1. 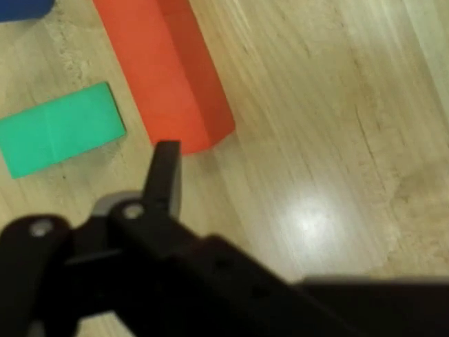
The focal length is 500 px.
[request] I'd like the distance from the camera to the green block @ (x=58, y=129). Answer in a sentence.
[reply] In camera coordinates, the green block @ (x=58, y=129) has a depth of 31 centimetres.
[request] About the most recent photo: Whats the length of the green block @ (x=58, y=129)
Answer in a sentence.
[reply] The physical length of the green block @ (x=58, y=129) comes to roughly 7 centimetres.
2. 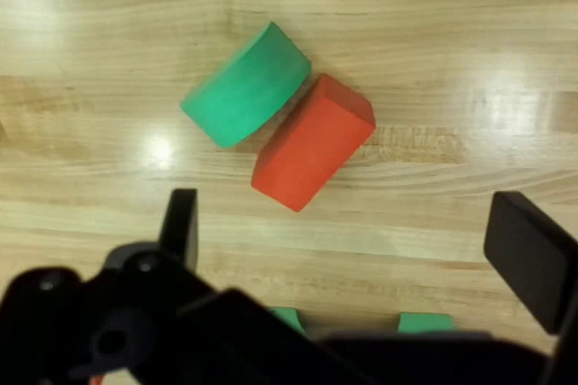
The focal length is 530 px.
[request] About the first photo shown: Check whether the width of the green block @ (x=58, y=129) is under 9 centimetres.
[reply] yes
